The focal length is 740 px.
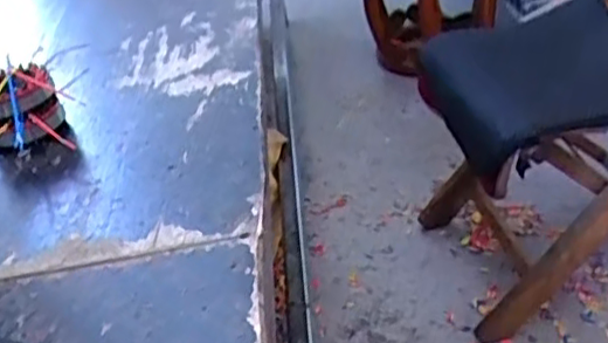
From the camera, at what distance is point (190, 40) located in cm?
96.5

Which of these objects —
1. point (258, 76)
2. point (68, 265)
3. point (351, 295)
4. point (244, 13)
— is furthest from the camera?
point (351, 295)

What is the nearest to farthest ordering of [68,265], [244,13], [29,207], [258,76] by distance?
[68,265]
[29,207]
[258,76]
[244,13]

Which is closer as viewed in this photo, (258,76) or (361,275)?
(258,76)

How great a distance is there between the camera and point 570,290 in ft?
3.83

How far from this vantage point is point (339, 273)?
1.32 meters

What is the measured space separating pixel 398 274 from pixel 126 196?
0.71m

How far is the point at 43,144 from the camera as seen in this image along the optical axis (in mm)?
794

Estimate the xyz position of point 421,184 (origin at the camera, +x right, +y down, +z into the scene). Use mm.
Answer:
(233, 25, 1484)

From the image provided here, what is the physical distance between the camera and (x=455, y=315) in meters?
1.20

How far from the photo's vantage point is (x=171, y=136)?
768 mm

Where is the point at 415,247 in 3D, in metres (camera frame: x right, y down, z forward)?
(0.200, 0.136, 1.342)

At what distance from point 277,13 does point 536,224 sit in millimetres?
1141

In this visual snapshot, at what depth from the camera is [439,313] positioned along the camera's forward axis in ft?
3.98

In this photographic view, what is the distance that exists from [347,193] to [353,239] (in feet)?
0.47

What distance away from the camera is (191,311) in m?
0.53

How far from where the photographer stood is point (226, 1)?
41.66 inches

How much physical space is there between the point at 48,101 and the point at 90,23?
51.7 cm

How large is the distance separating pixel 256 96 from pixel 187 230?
0.738 feet

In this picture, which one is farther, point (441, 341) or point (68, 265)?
point (441, 341)

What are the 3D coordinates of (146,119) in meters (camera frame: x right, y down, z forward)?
(-0.172, -0.056, 0.808)

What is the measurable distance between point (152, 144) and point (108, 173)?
0.06 meters

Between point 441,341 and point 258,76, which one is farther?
point 441,341
